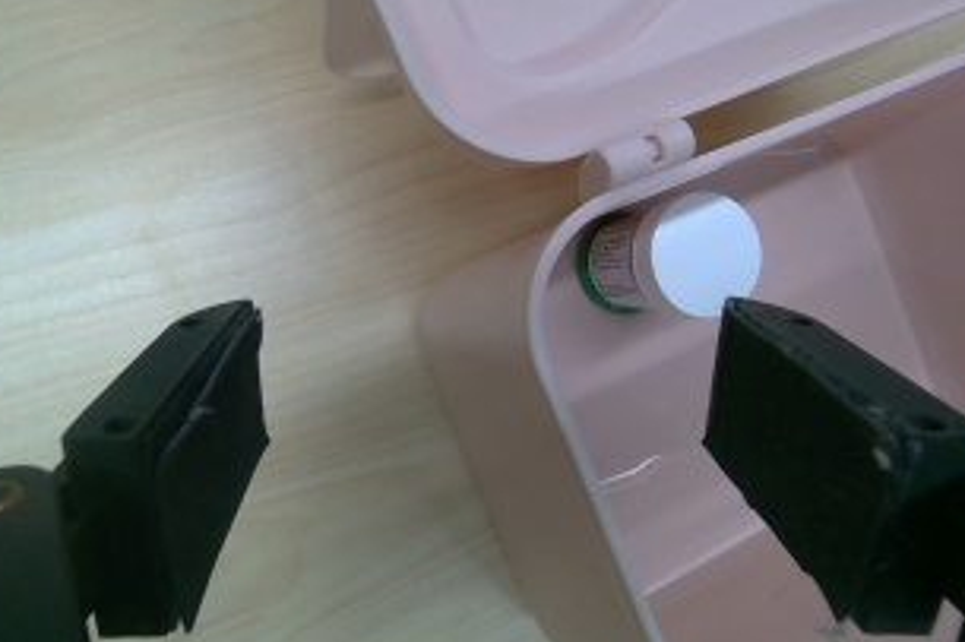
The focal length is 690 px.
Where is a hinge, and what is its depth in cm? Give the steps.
Location: (637, 156)
Edges: (581, 178), (690, 136)
Size in the image = √((690 - 581)² + (178 - 136)²) = 117 px
Physical size ≈ 2.2 cm
Depth = focal length · physical size / size in the image = 690 · 2.2 / 117 = 13.0 cm
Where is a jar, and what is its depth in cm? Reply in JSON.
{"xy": [675, 257], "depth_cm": 21.2}
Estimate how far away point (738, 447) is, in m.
0.095
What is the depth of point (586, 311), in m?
0.264
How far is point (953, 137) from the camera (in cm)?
25.4
